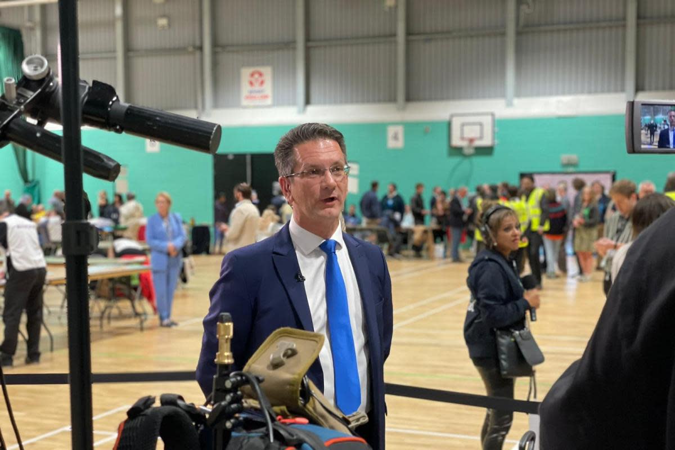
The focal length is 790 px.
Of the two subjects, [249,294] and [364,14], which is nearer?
[249,294]

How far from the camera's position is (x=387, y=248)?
67.3ft

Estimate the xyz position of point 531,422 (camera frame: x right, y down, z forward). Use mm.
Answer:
(851, 865, 3447)

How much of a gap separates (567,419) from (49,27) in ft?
86.9

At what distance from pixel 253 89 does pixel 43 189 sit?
26.1 feet

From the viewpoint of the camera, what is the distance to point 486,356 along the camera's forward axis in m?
4.09

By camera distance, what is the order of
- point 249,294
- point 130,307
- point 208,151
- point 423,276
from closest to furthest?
point 208,151 < point 249,294 < point 130,307 < point 423,276

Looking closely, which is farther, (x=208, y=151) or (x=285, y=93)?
(x=285, y=93)

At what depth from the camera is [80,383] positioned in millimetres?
1211

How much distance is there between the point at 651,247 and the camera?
35.1 inches

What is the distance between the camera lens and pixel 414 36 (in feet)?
71.1

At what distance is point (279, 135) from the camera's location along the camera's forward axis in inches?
889

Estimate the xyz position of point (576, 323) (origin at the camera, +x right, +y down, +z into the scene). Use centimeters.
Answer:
(300, 123, 989)

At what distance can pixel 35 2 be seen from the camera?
18.3 m

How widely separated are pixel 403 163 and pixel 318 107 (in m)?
2.99

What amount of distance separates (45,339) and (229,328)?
9.03 meters

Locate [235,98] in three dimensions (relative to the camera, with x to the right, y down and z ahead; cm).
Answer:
(-304, -378, 2355)

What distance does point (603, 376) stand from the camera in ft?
3.01

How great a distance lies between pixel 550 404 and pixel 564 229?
13.9 m

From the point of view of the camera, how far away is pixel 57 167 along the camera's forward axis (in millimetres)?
24938

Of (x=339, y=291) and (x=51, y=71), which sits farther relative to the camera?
(x=339, y=291)

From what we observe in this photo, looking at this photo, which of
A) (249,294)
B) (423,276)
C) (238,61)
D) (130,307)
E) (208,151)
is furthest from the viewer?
(238,61)

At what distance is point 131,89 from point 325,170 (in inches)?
922
